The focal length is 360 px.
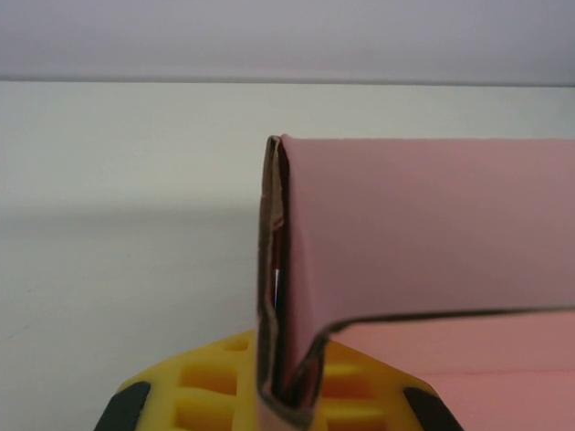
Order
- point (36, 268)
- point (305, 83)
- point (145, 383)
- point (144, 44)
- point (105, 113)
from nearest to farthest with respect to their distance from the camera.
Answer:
point (145, 383)
point (36, 268)
point (105, 113)
point (144, 44)
point (305, 83)

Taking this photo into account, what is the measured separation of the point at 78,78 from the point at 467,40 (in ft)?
1.804

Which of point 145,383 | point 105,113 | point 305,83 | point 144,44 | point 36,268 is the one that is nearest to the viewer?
point 145,383

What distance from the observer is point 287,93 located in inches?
18.21

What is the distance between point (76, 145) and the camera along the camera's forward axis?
348 mm

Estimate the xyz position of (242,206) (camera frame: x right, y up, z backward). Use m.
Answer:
(-0.041, 0.008, -0.324)

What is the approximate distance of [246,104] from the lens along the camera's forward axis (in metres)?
0.434

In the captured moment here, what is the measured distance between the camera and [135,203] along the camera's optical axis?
310 millimetres

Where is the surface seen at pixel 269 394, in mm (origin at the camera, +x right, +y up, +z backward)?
(-3, -31, -62)

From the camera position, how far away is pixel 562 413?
133 millimetres

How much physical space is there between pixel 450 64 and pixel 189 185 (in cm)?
46.1

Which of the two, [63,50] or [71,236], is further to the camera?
[63,50]

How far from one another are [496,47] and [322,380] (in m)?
0.643

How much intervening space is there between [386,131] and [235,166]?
0.195m

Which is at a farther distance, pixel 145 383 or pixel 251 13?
pixel 251 13

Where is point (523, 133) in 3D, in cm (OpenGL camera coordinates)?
(31.4, 10.8, -47.5)

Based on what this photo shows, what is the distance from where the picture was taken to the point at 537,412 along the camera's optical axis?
0.131 metres

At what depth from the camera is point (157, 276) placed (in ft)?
0.873

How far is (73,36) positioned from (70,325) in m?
0.353

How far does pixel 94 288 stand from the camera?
0.830 feet

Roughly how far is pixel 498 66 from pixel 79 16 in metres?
0.606

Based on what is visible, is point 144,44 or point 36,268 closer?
point 36,268

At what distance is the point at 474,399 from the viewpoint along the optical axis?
0.417 feet
